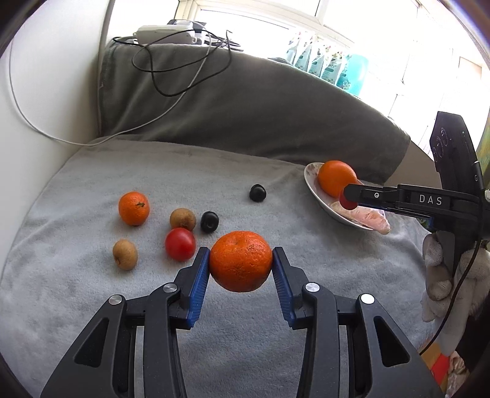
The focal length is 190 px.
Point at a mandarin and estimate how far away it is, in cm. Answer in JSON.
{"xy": [240, 261], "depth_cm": 9.9}
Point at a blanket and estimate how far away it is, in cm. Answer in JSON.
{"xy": [91, 291], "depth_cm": 11.4}
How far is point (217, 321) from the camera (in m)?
0.134
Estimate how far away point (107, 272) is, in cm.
13.6
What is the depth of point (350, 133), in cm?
37.6
